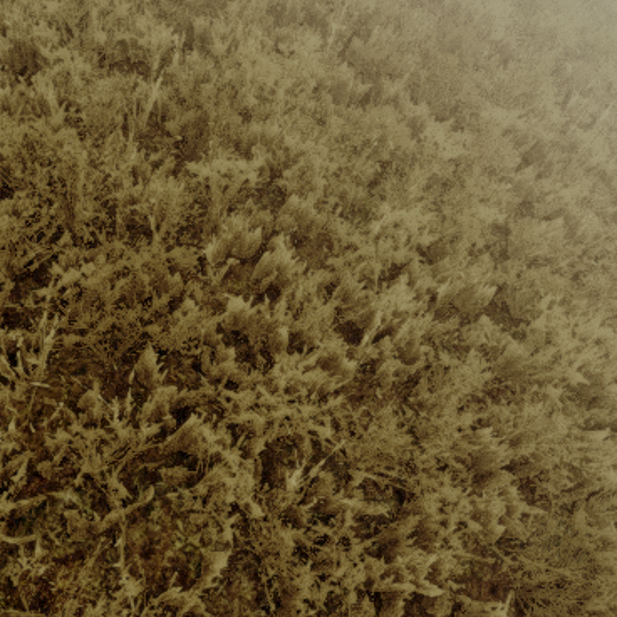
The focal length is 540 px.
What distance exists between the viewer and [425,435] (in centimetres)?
358

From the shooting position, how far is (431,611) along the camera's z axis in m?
2.93

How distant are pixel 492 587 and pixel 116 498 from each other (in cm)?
224

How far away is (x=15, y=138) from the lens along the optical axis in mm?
2874

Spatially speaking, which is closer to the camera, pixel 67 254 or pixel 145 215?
pixel 67 254

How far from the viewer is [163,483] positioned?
9.44ft

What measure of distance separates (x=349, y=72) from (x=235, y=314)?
295 centimetres

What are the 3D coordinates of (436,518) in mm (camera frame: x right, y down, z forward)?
(698, 1165, 3112)

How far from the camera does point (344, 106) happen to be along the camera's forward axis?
16.4ft

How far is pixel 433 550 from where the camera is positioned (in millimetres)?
3050

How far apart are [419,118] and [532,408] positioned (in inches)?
122

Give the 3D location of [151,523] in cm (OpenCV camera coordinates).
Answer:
(-82, 111, 276)

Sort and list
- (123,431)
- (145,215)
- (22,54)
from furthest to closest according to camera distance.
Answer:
(22,54)
(145,215)
(123,431)

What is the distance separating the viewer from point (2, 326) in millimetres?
2962

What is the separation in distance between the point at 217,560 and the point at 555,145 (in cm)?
543

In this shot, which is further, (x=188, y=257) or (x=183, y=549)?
(x=188, y=257)

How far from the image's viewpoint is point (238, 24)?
478 centimetres

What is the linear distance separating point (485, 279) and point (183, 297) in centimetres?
219

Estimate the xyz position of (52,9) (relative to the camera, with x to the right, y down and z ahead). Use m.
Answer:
(-1.88, -2.20, 3.70)

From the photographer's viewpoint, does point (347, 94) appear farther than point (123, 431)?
Yes

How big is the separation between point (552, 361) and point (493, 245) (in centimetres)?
132

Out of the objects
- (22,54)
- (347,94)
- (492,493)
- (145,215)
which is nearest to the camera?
(492,493)

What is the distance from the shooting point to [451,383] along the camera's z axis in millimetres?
3581
